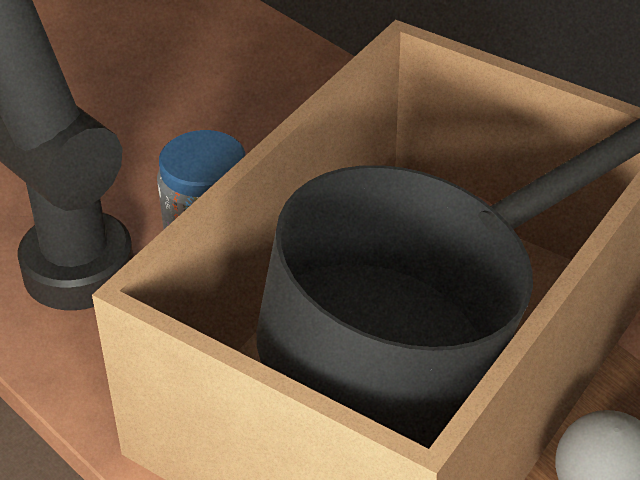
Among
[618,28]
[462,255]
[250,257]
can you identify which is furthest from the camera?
[618,28]

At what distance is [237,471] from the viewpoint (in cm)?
88.4

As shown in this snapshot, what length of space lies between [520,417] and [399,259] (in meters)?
0.155

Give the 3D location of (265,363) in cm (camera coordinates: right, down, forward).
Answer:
(-3.6, 8.2, 86.9)

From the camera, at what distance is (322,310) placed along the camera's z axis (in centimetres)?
79.0

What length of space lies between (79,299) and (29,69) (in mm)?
222

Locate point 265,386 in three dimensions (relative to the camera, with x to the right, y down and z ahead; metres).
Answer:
(-0.033, 0.090, 0.799)

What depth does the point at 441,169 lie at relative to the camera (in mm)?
1138

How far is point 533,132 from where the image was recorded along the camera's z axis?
1.052 meters

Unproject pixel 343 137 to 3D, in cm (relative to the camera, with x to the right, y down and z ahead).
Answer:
(1.9, -8.3, 105.5)

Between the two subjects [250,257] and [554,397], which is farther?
[250,257]

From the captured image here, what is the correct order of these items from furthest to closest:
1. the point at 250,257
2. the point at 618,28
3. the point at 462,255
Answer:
the point at 618,28
the point at 250,257
the point at 462,255

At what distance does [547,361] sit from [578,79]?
57.7 centimetres

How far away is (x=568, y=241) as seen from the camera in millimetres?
1101

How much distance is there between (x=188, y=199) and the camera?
100.0 centimetres

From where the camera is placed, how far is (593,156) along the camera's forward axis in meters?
0.929

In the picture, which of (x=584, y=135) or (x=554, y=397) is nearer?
(x=554, y=397)

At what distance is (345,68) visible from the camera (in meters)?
1.034

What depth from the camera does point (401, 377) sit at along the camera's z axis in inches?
31.47

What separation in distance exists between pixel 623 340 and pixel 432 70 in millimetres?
268

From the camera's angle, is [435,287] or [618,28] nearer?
[435,287]

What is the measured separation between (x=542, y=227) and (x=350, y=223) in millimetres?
245

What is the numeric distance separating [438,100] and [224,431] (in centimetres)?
37.1
